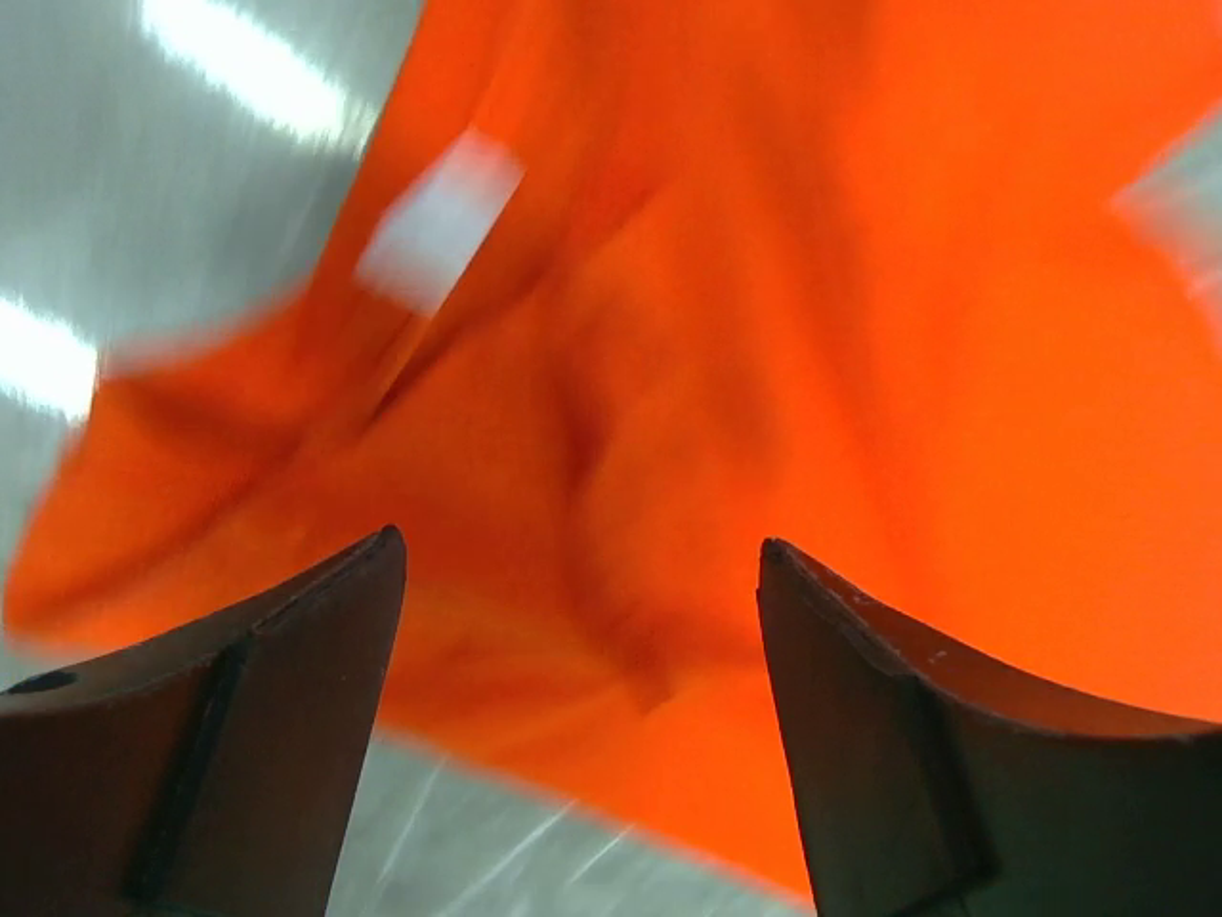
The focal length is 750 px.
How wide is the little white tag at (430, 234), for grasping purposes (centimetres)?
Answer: 2.2 centimetres or so.
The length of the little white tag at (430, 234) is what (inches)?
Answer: It's 1.8 inches long.
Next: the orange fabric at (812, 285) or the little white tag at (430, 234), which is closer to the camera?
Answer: The little white tag is nearer the lens.
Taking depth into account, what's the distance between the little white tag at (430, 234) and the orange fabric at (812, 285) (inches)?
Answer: ~4.5 inches
